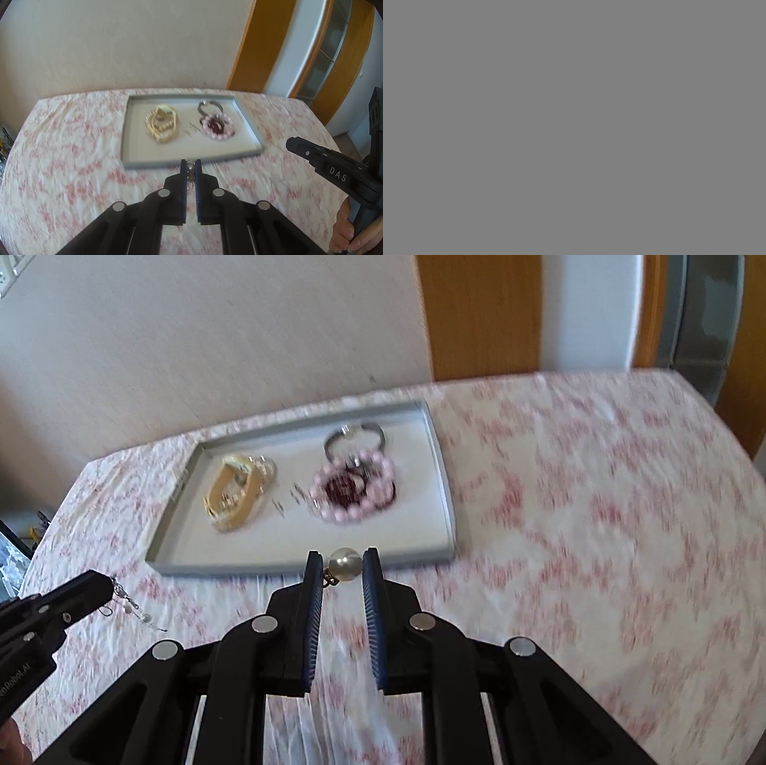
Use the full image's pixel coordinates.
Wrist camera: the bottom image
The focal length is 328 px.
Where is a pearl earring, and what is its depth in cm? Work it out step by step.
Location: (346, 562)
Edges: (337, 550), (346, 582)
Span in pixels = √((346 − 337)² + (582 − 550)²) = 33 px
True span ≈ 1.3 cm
Distance = focal length × true span / span in pixels = 328 × 1.3 / 33 = 12.9 cm
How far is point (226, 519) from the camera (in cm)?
30.8
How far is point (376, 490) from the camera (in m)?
0.307
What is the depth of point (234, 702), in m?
0.052
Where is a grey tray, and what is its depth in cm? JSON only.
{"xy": [443, 474], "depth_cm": 28.1}
